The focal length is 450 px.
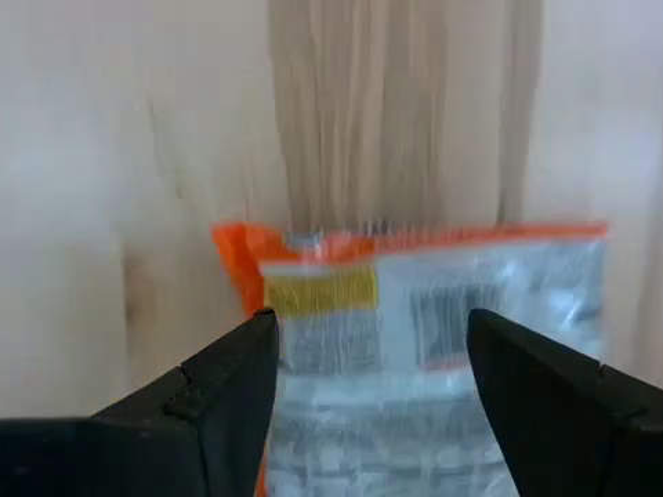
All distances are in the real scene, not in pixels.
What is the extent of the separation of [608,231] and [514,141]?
0.066m

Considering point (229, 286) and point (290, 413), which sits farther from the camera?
point (229, 286)

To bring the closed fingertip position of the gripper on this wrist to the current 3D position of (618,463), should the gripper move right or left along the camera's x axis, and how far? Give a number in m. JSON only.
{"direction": "right", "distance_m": 0.027}

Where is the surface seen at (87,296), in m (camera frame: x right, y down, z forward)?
(-0.073, 0.014, 0.134)

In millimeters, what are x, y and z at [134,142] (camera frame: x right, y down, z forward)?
(-59, -32, 134)

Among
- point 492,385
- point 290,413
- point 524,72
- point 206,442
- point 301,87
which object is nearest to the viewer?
point 206,442

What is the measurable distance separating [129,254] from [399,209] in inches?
3.64

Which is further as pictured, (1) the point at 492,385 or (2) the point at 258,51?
(2) the point at 258,51

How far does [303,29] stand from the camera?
0.146 metres

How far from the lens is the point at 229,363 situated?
0.246 feet

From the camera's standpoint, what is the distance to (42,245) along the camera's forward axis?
0.423 ft

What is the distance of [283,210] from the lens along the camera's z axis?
0.150 metres

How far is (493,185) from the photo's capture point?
17.5cm

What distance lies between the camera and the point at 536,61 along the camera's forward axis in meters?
0.175

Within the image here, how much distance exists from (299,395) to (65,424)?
0.098 metres

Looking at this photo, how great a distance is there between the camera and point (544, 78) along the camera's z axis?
177mm

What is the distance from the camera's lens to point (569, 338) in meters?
0.149

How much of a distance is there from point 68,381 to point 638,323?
0.237 m

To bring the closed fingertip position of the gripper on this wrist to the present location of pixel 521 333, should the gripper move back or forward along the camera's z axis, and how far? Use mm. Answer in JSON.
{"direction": "back", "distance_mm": 20}

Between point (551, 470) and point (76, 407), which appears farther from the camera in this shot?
point (76, 407)

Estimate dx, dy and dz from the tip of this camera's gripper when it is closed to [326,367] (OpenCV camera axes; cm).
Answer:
(-1.2, 1.3, 1.6)

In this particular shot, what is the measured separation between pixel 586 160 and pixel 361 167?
0.103m

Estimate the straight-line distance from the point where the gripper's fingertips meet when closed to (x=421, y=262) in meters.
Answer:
0.032

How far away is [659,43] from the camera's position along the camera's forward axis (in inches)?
7.63

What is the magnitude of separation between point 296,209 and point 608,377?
105 millimetres

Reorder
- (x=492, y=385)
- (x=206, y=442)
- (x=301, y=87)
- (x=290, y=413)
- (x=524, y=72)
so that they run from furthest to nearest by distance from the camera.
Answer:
(x=524, y=72), (x=301, y=87), (x=290, y=413), (x=492, y=385), (x=206, y=442)

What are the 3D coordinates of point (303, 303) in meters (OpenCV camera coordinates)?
(-0.008, 0.015, 0.121)
